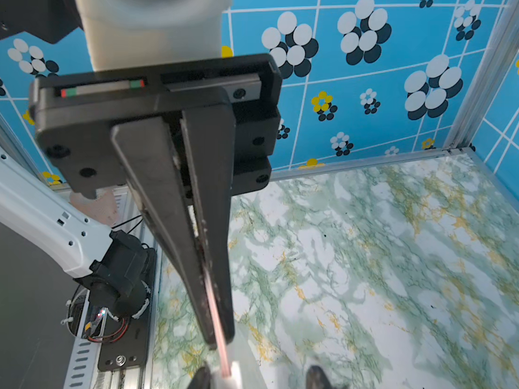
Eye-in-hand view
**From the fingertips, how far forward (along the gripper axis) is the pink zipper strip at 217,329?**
0.6in

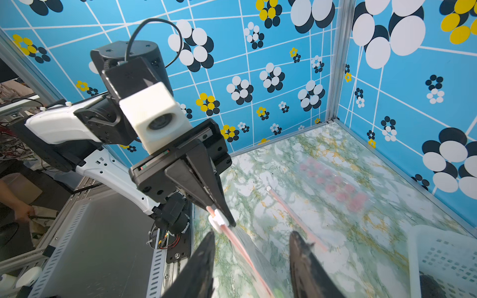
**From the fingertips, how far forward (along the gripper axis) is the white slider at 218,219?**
1.6in

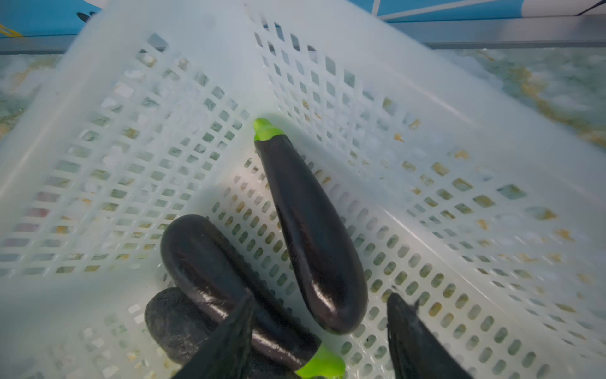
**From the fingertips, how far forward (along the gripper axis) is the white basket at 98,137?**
2.3in

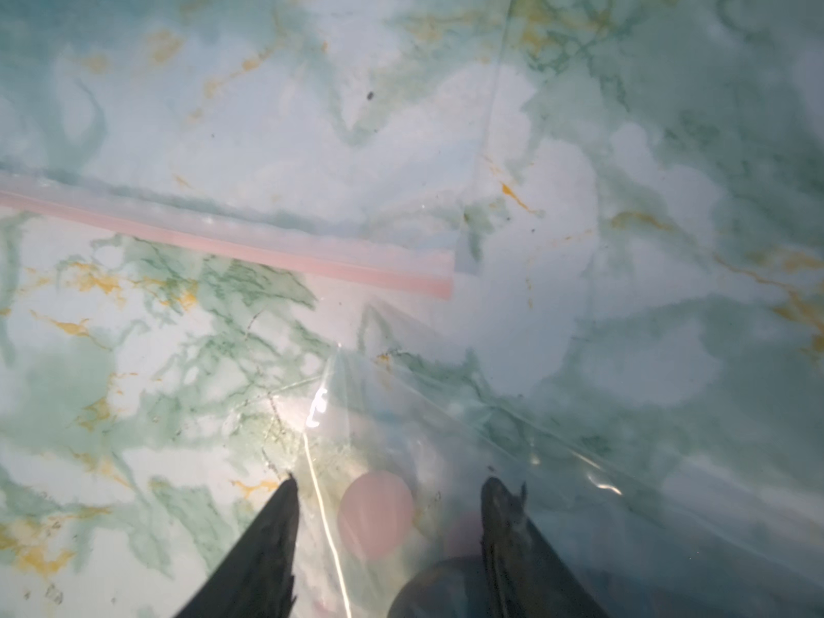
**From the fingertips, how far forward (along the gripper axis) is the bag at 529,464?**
0.9in

